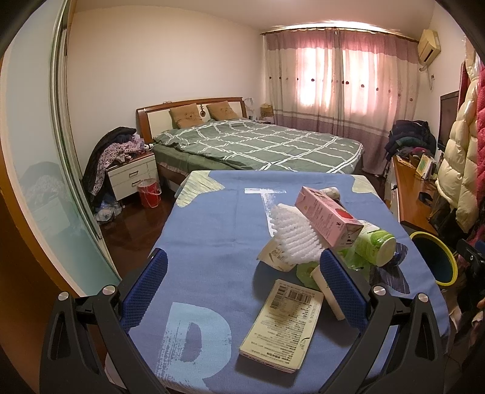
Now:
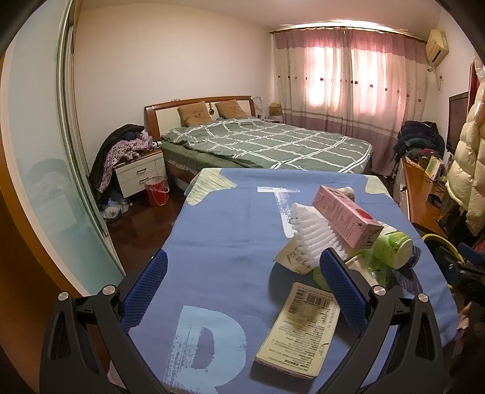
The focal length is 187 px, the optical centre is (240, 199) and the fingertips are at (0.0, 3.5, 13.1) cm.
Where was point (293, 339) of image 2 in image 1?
[274, 332]
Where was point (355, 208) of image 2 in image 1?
[335, 208]
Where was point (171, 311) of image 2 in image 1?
[162, 308]
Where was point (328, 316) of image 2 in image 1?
[309, 311]
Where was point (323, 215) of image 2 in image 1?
[305, 215]
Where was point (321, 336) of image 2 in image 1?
[302, 331]
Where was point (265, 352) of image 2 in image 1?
[248, 345]
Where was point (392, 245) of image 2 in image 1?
[374, 243]
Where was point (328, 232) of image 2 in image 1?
[308, 231]
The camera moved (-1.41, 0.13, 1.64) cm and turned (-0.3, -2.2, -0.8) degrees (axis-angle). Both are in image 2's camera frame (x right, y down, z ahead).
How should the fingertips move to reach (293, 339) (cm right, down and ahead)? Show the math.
Same point in image 1: (274, 332)
Lens distortion: too large to triangulate
Depth by eye ≈ 16.2 cm
Right of the camera ≈ 5.9 cm
Down from the camera ≈ 15.7 cm
Offset = (right, down, depth) - fingertips = (5.9, 15.7, 16.2) - (0.0, 3.5, 13.1) = (5.9, 12.2, 3.1) cm
Between the fingers? no
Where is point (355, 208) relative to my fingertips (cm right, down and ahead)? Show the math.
Same point in image 1: (335, 208)
Lens distortion: too large to triangulate
Depth by eye ≈ 23.4 cm
Right of the camera ≈ 16.6 cm
Down from the camera ≈ 1.3 cm
Offset = (right, down, depth) - fingertips = (16.6, 1.3, 23.4) - (0.0, 3.5, 13.1) = (16.6, -2.2, 10.3) cm
Between the fingers? no
